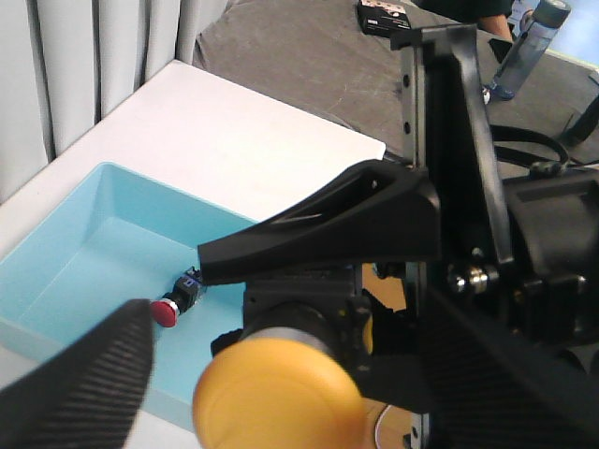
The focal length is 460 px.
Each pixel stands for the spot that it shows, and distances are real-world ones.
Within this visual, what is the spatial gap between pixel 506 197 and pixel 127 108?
811 mm

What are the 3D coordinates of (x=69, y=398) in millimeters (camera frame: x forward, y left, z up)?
(72, 36, -30)

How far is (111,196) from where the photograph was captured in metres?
0.65

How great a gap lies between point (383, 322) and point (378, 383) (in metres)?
0.02

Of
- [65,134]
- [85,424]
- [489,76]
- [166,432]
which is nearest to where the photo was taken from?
[85,424]

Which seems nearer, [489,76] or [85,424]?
[85,424]

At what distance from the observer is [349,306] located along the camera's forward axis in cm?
14.2

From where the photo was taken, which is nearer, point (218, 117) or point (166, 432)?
point (166, 432)

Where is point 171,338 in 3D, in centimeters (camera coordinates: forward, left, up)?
(57.7, 16.0, -16.8)

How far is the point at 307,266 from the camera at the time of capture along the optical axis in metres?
0.15

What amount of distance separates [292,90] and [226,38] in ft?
0.79

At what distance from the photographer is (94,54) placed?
2.365ft

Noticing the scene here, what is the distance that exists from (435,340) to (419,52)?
87mm

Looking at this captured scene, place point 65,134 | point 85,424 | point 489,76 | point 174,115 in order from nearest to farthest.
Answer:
point 85,424 < point 65,134 < point 174,115 < point 489,76

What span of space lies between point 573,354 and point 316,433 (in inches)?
3.64

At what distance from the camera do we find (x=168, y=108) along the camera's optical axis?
87.4 centimetres

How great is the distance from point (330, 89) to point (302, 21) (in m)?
0.33

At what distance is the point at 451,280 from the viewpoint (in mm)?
141

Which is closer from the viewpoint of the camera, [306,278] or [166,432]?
[306,278]

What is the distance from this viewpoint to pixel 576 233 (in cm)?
14.2

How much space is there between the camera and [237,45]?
1.13 meters

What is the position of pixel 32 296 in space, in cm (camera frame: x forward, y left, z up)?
(55.4, 32.0, -11.1)

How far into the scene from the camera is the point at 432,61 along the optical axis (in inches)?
5.67
